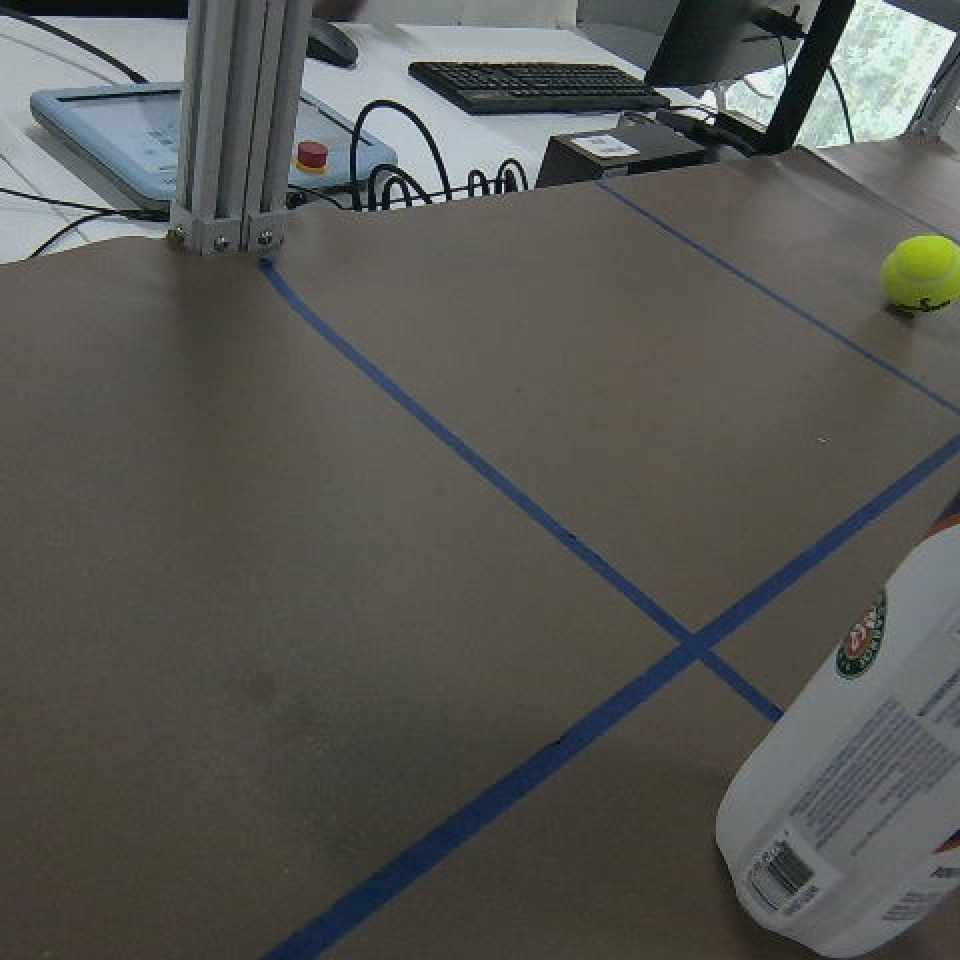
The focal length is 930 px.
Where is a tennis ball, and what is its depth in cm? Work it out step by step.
Pixel: (927, 269)
Endpoints: (926, 235), (926, 311)
Span in the image = 311 - 235 = 76 px
True span ≈ 6.5 cm
Depth = focal length · true span / span in the image = 930 · 6.5 / 76 = 79.5 cm
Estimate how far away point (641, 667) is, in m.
0.412
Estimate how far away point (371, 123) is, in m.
1.105
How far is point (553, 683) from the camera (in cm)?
39.1
